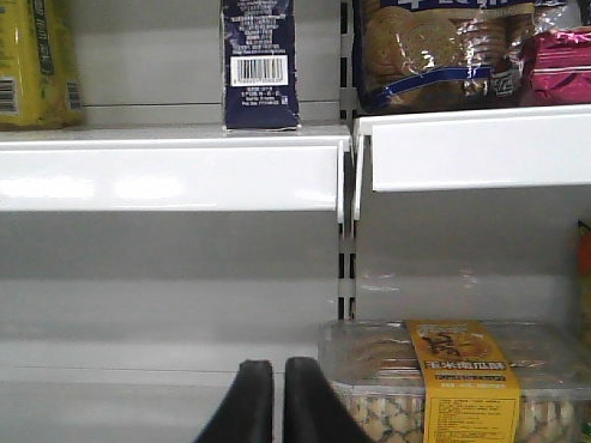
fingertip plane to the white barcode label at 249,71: 9.3 inches
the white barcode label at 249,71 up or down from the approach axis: Up
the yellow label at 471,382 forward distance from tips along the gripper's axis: 11.8 inches
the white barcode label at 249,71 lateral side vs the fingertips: Left
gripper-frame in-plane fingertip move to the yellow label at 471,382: Right by 6.2 inches, then down by 7.6 inches
